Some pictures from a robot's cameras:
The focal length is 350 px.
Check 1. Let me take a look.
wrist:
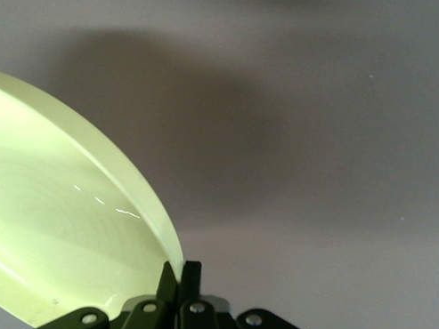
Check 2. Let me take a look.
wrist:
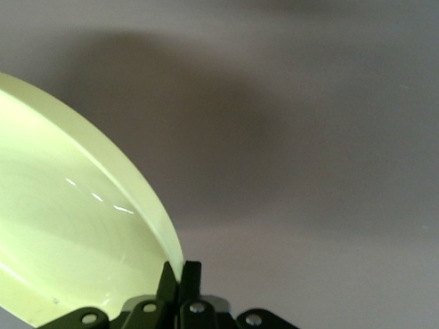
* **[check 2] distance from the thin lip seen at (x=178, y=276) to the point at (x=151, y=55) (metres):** 0.176
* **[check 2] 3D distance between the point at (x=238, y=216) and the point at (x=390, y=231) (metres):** 0.135
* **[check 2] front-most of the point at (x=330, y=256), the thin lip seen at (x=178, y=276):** thin lip seen at (x=178, y=276)
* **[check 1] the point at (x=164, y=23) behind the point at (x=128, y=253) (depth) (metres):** 0.058
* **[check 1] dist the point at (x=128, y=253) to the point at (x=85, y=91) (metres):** 0.152
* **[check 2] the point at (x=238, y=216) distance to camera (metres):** 0.326
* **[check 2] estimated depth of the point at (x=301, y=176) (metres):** 0.293
